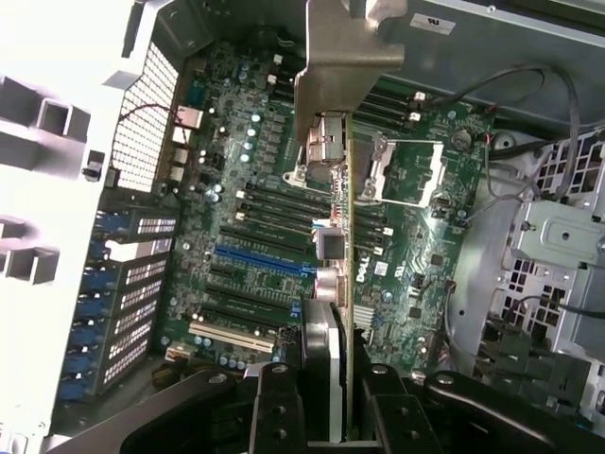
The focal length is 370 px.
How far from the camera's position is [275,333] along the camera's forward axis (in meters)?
0.382

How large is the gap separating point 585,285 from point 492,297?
101mm

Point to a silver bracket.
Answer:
[342,67]

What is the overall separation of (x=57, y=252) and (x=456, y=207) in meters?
0.421

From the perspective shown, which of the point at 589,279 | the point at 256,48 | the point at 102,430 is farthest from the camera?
the point at 256,48

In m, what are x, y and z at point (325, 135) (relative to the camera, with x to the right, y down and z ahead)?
(0.008, -0.032, 0.125)

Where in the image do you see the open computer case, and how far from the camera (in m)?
(143, 123), 0.294 m

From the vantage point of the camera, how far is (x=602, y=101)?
12.21 inches

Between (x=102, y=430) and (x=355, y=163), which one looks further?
(x=355, y=163)

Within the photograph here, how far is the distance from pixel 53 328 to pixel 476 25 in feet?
1.113

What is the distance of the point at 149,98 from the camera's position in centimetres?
29.5

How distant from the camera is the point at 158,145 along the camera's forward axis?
33.1 centimetres

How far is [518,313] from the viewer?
0.363 meters

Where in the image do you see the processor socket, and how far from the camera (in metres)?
(409, 169), 0.379 metres

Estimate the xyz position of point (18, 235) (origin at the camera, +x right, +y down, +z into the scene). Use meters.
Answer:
(-0.299, 0.004, 0.389)

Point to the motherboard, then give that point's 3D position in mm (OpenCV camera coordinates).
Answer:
(236, 189), at (-65, -43, 377)

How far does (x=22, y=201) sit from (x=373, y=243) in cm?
37.4

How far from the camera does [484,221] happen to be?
1.293ft

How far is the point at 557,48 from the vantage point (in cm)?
25.3

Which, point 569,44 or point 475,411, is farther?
point 569,44

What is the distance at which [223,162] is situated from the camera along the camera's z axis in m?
0.376
